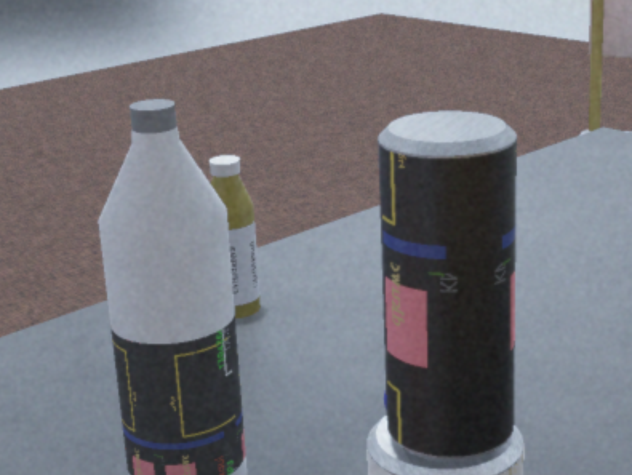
Operator: Distance of the spot at (x=144, y=386) relative to the spot at (x=485, y=202) (m)?
Robot: 0.437
Operator: whats closer to the camera the spot at (x=512, y=207) or the bottle @ (x=173, y=335)
Robot: spot at (x=512, y=207)
Operator: So is the spot at (x=485, y=202) further from the camera than 0.8 m, would you say?
Robot: no
Operator: What's the camera's distance to the spot at (x=613, y=147) (m)?
Robot: 1.708
Operator: the spot at (x=365, y=239) vs the spot at (x=508, y=367), which is further away
Robot: spot at (x=365, y=239)
Operator: Need to know the nearer one: the spot at (x=144, y=386) or the spot at (x=250, y=250).
Robot: spot at (x=144, y=386)
